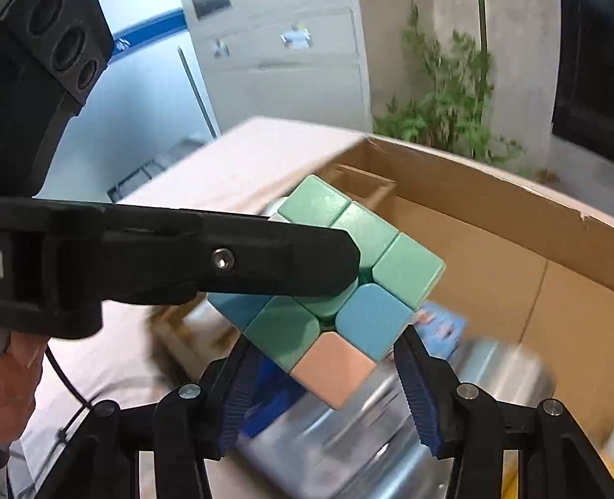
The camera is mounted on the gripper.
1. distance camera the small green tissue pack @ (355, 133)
I can't spot any small green tissue pack.
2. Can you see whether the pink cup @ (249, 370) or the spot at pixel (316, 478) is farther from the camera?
The camera can't see the pink cup from here.
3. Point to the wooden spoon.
I can't answer that: there isn't a wooden spoon in the photo.
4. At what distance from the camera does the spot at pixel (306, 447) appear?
It's roughly 187 mm from the lens.
